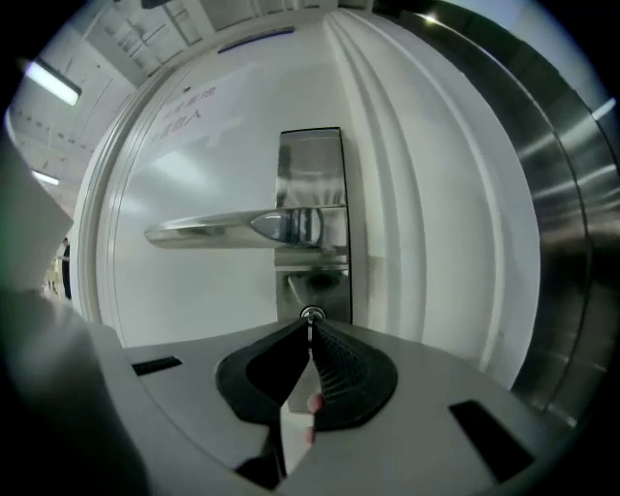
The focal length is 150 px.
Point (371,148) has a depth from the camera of 108 millimeters.
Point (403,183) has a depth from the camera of 98 millimeters.
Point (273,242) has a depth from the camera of 73 millimeters.
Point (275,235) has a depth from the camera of 71 millimeters.
